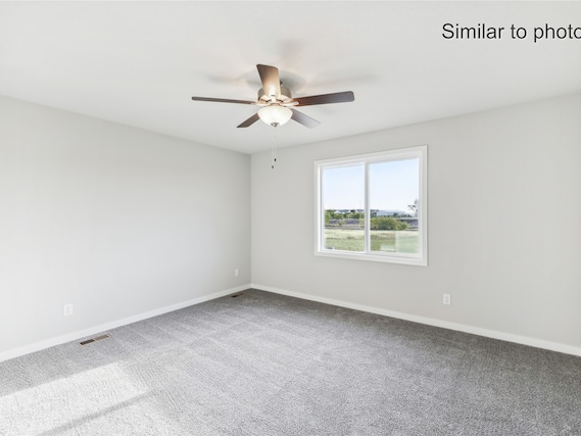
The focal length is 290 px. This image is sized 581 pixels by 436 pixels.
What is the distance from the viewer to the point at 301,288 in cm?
471

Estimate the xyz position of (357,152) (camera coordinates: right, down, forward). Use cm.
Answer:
(97, -93, 409)

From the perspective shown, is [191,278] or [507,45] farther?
[191,278]

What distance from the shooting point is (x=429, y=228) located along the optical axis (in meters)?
3.49

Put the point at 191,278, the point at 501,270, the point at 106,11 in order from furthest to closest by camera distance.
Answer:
the point at 191,278 > the point at 501,270 > the point at 106,11

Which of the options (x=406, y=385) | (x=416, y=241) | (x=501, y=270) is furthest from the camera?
(x=416, y=241)

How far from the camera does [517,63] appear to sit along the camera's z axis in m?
2.14

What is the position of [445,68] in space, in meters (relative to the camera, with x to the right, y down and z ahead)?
(1.22, -1.17, 2.23)

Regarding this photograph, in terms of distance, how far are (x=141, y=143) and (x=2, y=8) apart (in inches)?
86.8

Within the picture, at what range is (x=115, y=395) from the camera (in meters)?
2.22

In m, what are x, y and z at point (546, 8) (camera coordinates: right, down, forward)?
(1.43, -1.16, 1.56)

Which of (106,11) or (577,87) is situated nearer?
(106,11)

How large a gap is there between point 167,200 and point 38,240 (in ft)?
4.83

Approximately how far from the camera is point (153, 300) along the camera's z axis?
3978 mm

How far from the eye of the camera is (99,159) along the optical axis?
3.46m

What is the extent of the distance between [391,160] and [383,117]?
0.72 metres

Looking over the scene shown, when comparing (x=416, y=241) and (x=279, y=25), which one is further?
(x=416, y=241)

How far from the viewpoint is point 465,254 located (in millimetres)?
3249

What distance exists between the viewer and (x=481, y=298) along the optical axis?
10.3 ft

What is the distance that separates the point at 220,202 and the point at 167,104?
2048mm

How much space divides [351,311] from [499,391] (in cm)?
199

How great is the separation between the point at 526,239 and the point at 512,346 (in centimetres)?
110

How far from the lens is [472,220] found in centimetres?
320
